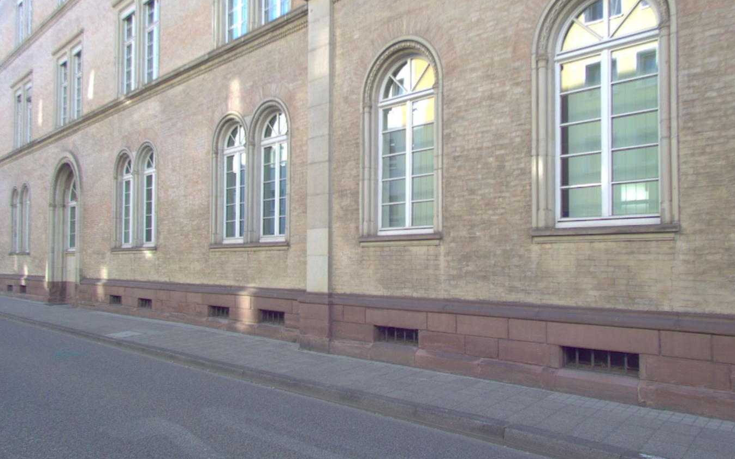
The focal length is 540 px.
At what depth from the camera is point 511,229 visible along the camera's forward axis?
670 cm

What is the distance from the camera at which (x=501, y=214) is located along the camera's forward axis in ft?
22.3

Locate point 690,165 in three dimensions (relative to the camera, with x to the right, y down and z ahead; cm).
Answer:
(319, -61, 545)

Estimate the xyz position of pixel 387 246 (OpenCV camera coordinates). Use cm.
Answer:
(30, 25, 804)

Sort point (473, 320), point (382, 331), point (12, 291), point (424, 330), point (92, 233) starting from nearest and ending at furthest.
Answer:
point (473, 320) → point (424, 330) → point (382, 331) → point (92, 233) → point (12, 291)

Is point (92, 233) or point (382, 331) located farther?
point (92, 233)

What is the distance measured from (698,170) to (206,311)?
963 cm

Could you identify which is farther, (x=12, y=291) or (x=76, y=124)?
(x=12, y=291)

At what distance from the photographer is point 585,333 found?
594 cm

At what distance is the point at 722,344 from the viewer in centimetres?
510

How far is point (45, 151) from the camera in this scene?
65.8 feet

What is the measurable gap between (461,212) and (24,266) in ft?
67.2

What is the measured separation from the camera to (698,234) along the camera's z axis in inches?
210

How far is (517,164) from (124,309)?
11860mm

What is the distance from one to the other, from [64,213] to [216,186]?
10634 millimetres

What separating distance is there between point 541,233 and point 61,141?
17971mm

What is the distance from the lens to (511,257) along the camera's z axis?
6.69m

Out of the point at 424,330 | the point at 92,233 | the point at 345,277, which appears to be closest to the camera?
the point at 424,330

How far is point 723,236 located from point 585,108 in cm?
235

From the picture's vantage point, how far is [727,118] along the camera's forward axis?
524cm

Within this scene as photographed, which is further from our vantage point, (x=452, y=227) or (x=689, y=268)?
(x=452, y=227)

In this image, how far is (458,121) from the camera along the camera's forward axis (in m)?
7.28

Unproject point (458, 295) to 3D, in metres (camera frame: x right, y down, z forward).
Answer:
(1.20, 0.85, 7.18)
